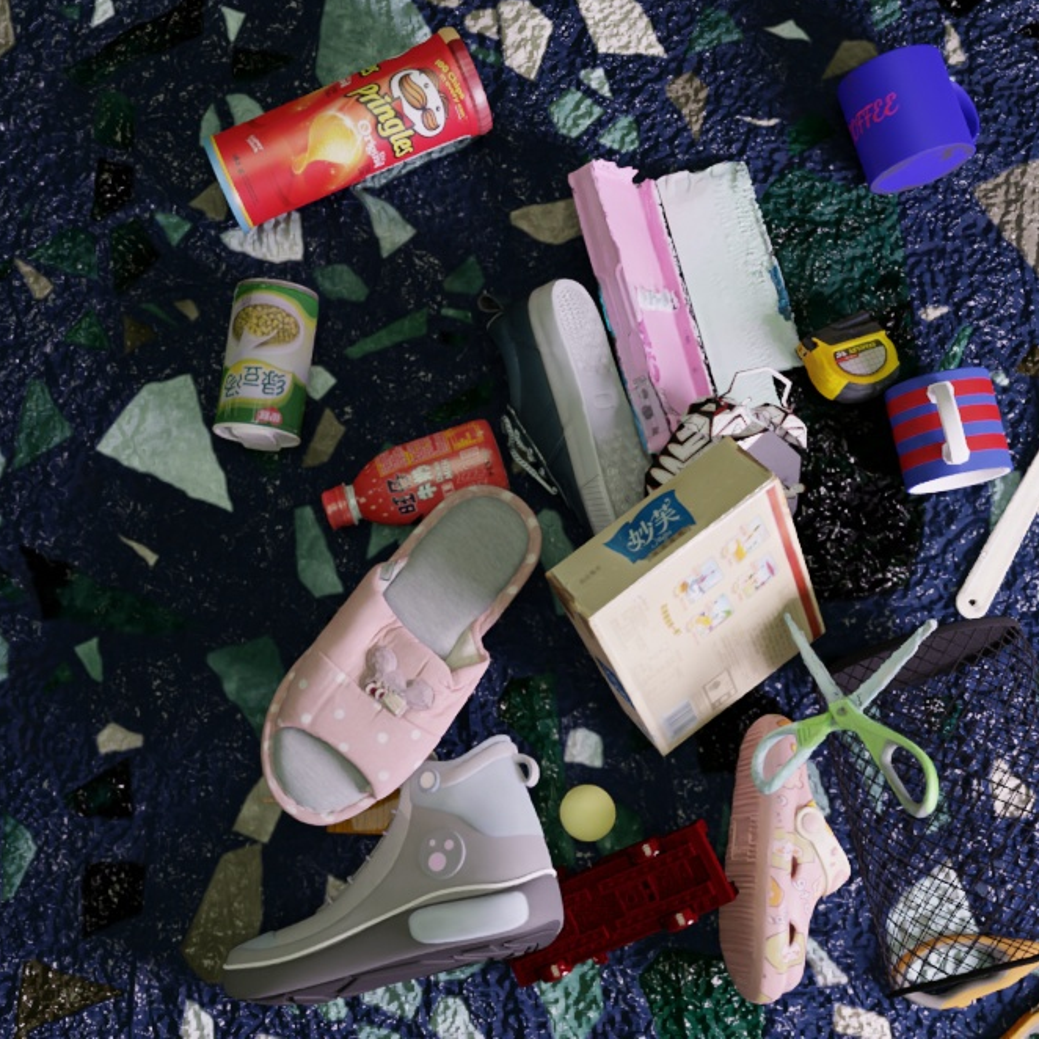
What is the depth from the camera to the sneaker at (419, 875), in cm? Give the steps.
Opposite edges: (223, 965), (559, 883)
Real span across the line of sight ~ 24.5 cm
Span in pixels = sqrt((559 - 223)**2 + (965 - 883)**2) = 346 px
Focal length ~ 1440 px
Distance = focal length * real span / span in pixels = 1440 * 24.5 / 346 = 102.0 cm
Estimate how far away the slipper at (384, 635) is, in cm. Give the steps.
Opposite edges: (527, 504), (281, 808)
Real span across the line of sight ~ 27.3 cm
Span in pixels = sqrt((527 - 281)**2 + (808 - 504)**2) = 391 px
Distance = focal length * real span / span in pixels = 1440 * 27.3 / 391 = 100.5 cm
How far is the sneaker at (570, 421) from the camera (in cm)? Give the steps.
Opposite edges: (532, 290), (609, 524)
Real span across the line of sight ~ 18.4 cm
Span in pixels = sqrt((609 - 532)**2 + (524 - 290)**2) = 246 px
Distance = focal length * real span / span in pixels = 1440 * 18.4 / 246 = 107.7 cm
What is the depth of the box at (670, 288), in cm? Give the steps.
Opposite edges: (583, 165), (662, 447)
Real span across the line of sight ~ 22.6 cm
Span in pixels = sqrt((662 - 583)**2 + (447 - 165)**2) = 293 px
Distance = focal length * real span / span in pixels = 1440 * 22.6 / 293 = 111.1 cm
